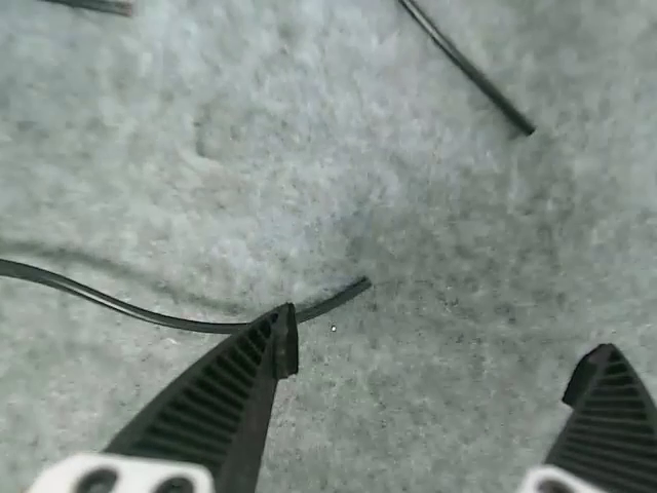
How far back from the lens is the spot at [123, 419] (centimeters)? 16 cm
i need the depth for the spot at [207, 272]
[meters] 0.15 m
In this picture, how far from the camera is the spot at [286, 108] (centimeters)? 15 cm
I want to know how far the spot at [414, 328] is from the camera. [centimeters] 16 cm
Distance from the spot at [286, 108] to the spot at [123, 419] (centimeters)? 12 cm
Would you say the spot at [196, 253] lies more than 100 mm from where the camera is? Yes
